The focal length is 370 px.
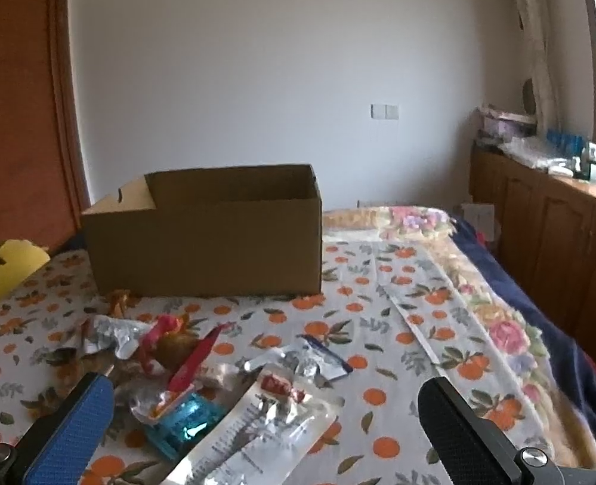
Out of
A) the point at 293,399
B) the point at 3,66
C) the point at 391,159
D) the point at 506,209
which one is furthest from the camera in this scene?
the point at 391,159

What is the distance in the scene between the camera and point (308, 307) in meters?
0.43

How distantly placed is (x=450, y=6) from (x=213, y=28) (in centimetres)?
147.6

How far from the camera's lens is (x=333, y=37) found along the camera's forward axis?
193.8 cm

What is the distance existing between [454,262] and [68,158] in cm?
142.3

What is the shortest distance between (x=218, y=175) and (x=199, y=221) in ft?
0.77

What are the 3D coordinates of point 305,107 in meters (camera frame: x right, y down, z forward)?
(0.056, -0.805, 2.098)

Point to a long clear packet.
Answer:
(240, 454)

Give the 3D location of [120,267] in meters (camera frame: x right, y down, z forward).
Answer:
(-0.231, 0.031, 0.439)

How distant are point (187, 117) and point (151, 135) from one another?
267 millimetres

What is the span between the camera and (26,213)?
3.100 ft

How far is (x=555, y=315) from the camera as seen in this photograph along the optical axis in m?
1.36

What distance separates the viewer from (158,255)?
43.0 cm

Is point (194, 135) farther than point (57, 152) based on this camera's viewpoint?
Yes

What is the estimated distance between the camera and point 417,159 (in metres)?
2.21

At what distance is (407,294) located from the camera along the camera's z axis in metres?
0.45

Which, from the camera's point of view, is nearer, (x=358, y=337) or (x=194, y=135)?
(x=358, y=337)

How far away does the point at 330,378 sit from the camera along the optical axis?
0.31 meters
